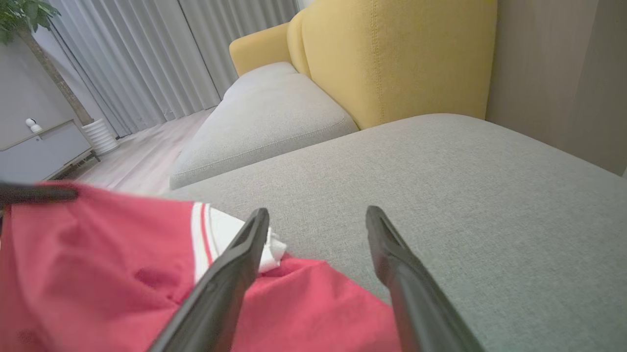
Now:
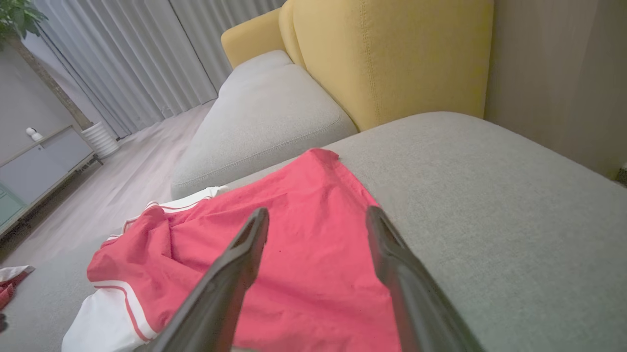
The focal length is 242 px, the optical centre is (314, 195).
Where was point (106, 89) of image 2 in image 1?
[110, 87]
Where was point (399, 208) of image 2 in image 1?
[406, 187]
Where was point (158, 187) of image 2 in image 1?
[155, 184]
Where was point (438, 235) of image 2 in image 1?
[446, 211]
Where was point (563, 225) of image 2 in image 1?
[569, 203]
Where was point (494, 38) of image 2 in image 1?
[496, 49]
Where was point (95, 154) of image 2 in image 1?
[93, 150]
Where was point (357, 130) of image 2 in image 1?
[361, 130]
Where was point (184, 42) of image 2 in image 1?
[192, 48]
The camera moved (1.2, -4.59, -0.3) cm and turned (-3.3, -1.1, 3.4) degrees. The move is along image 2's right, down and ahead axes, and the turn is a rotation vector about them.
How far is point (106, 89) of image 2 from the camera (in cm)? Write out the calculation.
Same point in image 1: (110, 87)
Lens distortion: too large to triangulate
Depth by eye ≈ 316.4 cm
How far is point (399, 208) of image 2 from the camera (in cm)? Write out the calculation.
Same point in image 1: (406, 187)
Lens distortion: small
Corrected for the turn = (406, 187) rotated by (3.3, 1.1, -3.4) degrees = (411, 167)
Parallax in y = 167 - 208 = -41 px
Pixels from centre = 167 - 195 = -28 px
Depth = (focal length · move down - pixels from centre · move ahead) / parallax = (242 · (-4.59) - (-28) · (-0.3)) / (-41) = (-1110.78 - 8.4) / (-41) = -1119.18 / (-41) = 27.3 cm
